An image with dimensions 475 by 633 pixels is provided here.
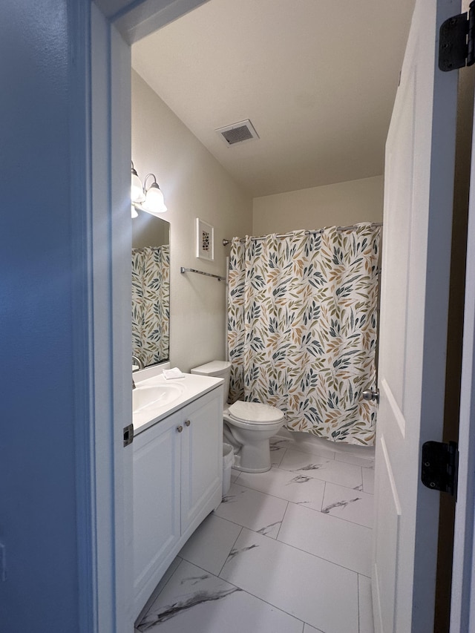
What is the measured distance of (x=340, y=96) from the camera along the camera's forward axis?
1677mm

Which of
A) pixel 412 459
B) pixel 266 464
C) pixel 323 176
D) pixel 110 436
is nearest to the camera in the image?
pixel 412 459

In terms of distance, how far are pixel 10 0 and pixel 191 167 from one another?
136 cm

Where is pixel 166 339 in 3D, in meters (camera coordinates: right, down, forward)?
(-0.48, 0.16, 1.83)

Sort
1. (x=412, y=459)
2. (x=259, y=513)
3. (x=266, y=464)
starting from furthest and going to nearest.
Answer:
(x=266, y=464)
(x=259, y=513)
(x=412, y=459)

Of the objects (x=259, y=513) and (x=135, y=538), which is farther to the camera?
(x=259, y=513)

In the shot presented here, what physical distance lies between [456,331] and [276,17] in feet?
5.15

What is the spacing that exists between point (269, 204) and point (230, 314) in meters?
1.41

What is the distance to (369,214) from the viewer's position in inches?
104

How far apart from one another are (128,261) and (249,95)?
1582mm

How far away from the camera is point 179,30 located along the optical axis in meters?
1.29

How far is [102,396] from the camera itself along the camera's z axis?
2.12ft

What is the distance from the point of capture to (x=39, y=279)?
0.70 metres

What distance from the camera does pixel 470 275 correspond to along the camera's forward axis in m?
0.38

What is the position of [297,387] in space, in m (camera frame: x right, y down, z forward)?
(0.53, 0.63, 2.40)

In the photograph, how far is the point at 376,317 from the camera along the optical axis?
2182mm

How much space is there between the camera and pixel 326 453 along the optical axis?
2.34 meters

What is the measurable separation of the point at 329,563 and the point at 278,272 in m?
1.96

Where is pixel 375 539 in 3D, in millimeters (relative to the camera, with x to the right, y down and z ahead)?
(540, 871, 1059)

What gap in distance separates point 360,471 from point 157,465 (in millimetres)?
1703

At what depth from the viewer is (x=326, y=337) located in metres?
2.27

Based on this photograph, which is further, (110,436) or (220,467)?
(220,467)

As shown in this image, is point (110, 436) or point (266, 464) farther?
point (266, 464)
